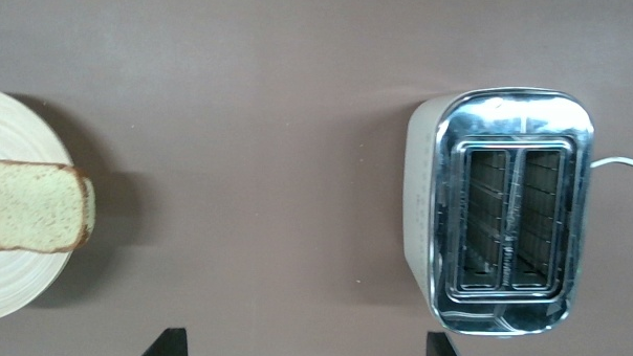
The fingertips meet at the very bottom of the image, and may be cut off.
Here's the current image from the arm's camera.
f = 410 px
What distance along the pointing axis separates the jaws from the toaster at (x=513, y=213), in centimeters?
I'd say 23.5 cm.
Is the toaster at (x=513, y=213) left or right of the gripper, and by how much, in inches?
For the toaster at (x=513, y=213): 7.3 in right.
